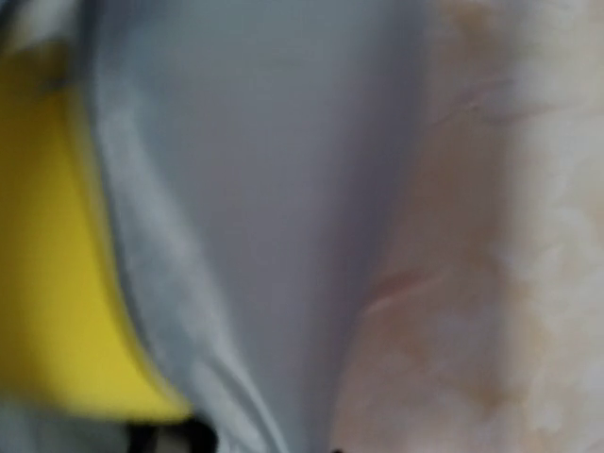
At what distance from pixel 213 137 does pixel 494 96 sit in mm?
98

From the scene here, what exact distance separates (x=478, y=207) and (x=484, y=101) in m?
0.04

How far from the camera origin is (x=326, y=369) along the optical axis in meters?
0.16

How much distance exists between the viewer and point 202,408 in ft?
0.53

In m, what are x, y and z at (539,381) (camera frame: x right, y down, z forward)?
(0.082, 0.053, 0.149)

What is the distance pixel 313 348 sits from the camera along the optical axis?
0.16 meters

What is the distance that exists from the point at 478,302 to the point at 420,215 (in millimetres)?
35

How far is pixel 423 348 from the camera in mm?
158

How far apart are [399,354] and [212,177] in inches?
3.49

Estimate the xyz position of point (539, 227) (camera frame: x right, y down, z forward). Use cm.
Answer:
(8.0, 0.0, 15.0)

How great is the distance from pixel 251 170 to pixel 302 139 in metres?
0.02

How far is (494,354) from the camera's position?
0.501 ft

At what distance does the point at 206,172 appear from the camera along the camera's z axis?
0.548 feet

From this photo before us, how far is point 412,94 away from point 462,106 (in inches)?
0.69

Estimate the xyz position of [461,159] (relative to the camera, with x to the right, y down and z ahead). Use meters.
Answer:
(0.055, -0.023, 0.156)

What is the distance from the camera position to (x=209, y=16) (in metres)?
0.17

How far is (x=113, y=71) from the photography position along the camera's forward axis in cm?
16.9

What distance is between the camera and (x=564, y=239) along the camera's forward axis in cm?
14.8
